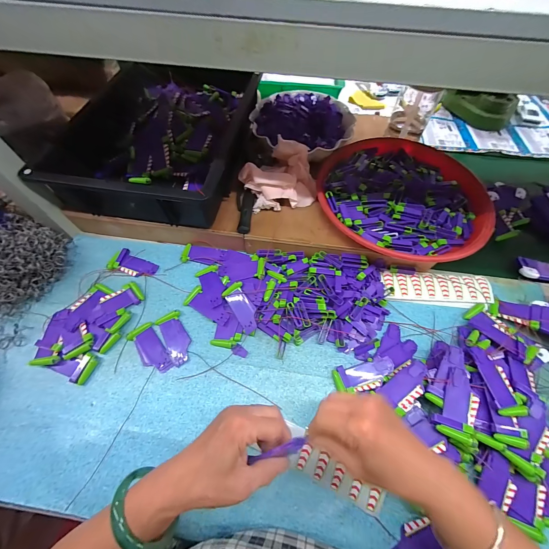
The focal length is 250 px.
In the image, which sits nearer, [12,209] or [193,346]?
[193,346]

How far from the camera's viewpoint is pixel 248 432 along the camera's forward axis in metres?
0.243

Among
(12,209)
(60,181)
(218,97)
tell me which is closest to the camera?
(60,181)

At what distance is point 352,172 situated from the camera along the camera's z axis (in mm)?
510

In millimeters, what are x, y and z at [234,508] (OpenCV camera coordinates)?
(-51, 302, 328)

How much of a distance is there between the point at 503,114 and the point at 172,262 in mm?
987

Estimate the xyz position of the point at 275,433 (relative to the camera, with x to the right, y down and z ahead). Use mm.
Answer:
(1, 159, 254)

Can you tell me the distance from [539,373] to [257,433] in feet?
1.502

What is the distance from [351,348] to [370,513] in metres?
0.206

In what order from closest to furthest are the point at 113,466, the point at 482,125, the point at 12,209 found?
the point at 113,466 → the point at 12,209 → the point at 482,125

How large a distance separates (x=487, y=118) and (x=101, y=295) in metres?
1.094

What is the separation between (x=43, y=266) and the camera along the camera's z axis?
45.2cm

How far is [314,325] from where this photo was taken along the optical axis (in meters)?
0.431

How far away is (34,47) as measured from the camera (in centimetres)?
34.4

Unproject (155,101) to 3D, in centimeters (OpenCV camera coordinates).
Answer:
(-26.7, -38.8, 57.1)

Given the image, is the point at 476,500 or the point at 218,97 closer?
the point at 476,500

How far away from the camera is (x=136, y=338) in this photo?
0.427 metres

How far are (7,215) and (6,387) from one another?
30.8 centimetres

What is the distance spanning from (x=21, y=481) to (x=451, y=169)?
34.38 inches

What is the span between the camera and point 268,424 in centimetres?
26.0

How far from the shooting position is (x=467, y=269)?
0.524 meters

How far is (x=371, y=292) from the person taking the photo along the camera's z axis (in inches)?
17.52
